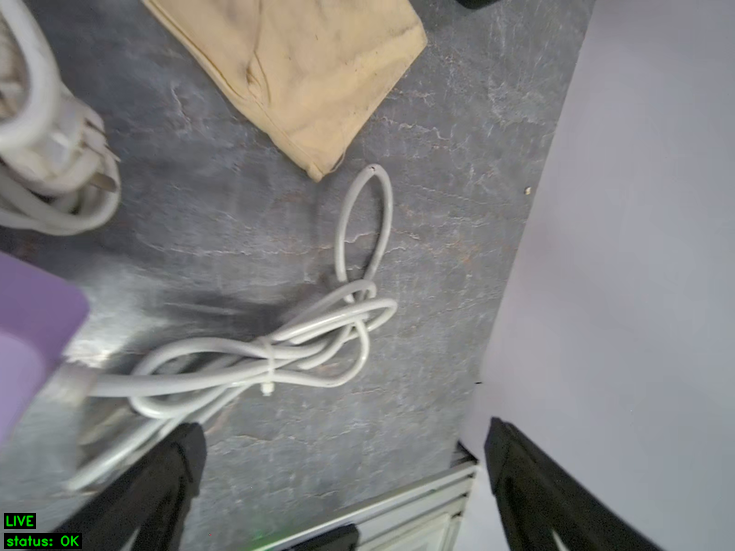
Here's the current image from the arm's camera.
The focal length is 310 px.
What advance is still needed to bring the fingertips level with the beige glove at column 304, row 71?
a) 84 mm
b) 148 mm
b
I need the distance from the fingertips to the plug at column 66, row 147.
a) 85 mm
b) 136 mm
b
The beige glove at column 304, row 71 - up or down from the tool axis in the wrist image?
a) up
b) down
a
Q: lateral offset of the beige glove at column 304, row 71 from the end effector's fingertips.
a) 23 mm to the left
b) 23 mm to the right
a
